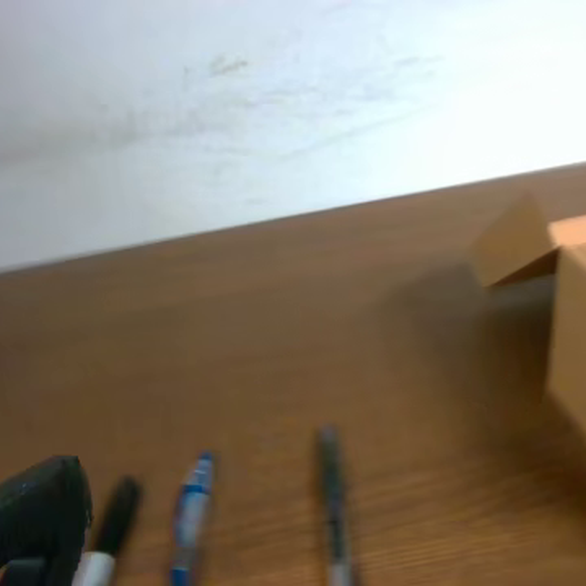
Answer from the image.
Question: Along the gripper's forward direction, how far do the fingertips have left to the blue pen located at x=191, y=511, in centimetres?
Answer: 12.7 cm.

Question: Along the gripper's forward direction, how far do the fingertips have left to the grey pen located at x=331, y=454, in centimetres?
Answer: 15.5 cm.

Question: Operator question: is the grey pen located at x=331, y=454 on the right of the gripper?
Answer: Nope.

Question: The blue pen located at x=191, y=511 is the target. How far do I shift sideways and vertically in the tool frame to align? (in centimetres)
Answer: 8.4 cm left and 15.2 cm down.

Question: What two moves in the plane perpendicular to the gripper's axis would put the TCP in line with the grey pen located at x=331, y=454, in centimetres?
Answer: 1.2 cm left and 13.9 cm down.

